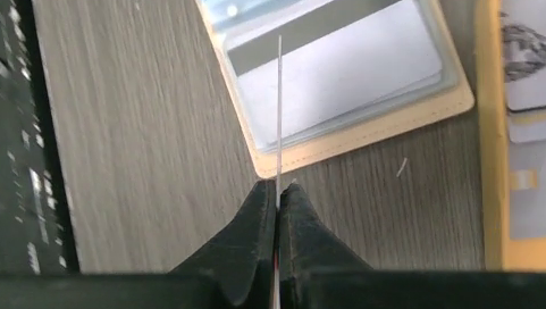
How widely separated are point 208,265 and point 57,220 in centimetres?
21.5

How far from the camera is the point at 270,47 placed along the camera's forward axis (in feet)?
0.73

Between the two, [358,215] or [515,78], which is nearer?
[515,78]

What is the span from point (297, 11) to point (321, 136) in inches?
2.26

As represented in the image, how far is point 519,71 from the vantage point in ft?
0.64

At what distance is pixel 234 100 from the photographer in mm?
233

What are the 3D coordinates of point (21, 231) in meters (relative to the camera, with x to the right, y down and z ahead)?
(-0.139, 0.042, 0.275)

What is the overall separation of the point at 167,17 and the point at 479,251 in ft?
0.61

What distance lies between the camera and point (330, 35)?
0.22 metres

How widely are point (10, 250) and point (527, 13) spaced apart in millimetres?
285

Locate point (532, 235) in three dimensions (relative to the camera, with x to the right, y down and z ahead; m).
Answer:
(0.114, 0.036, 0.212)

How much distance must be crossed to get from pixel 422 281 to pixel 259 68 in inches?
7.81

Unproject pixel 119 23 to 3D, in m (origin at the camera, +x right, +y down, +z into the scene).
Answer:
(-0.077, -0.066, 0.246)

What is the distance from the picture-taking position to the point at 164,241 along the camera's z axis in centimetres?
25.9

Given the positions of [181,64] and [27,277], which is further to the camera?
[181,64]

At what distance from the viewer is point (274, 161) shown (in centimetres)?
23.1

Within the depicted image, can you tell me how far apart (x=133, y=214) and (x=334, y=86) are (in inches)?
4.91

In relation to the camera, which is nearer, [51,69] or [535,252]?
[535,252]

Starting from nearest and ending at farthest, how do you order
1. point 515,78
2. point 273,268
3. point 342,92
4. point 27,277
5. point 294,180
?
point 27,277 → point 273,268 → point 515,78 → point 342,92 → point 294,180

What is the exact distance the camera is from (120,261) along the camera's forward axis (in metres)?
0.27

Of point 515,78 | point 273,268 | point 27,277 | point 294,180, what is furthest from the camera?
point 294,180

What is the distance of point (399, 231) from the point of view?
0.764ft

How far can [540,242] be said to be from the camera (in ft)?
0.70
